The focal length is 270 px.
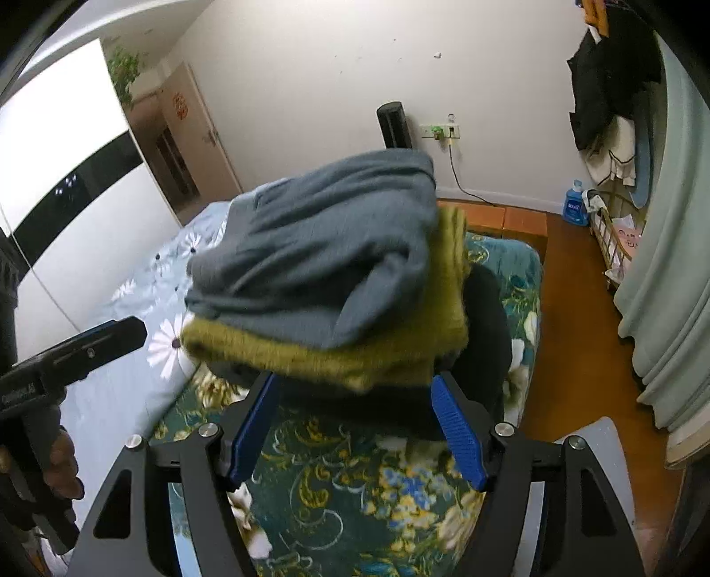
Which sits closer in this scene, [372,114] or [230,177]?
[372,114]

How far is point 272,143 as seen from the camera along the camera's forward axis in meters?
2.002

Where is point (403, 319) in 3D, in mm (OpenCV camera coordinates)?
(31, 9, 169)

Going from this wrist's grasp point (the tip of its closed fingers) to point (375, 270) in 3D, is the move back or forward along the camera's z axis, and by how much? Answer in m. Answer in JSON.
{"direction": "forward", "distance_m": 0.028}

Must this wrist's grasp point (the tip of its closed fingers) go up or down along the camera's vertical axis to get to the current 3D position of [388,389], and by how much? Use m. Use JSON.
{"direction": "down", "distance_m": 0.040}

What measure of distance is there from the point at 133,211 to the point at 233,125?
1.371m

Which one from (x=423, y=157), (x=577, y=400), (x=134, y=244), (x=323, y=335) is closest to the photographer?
(x=323, y=335)

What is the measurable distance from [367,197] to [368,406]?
0.631 ft

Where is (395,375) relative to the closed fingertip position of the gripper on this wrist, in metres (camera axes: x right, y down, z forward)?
(0.029, 0.014, 0.062)

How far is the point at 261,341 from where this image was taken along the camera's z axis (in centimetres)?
21.5

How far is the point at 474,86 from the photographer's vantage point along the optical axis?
1003mm

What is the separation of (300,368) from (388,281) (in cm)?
9.9

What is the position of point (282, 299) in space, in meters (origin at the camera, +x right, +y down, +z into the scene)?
(-0.057, -0.005, 0.213)

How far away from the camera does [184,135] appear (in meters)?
2.318

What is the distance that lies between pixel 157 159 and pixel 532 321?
4391 mm

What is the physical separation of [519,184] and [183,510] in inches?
77.13

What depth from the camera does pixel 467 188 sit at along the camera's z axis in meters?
1.522

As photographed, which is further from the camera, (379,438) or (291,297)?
(379,438)

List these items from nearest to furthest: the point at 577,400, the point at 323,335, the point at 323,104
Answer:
the point at 323,335 < the point at 577,400 < the point at 323,104

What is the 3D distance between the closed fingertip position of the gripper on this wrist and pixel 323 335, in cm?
6.4

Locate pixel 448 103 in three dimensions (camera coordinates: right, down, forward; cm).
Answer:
(53.3, -113.9, 116.3)

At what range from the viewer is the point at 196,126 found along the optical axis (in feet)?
7.047

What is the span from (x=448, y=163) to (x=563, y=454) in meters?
1.764

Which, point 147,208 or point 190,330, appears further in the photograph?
point 147,208

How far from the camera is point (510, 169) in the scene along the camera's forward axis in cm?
126.6

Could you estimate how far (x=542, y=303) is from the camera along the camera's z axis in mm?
922

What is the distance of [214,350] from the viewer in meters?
0.232
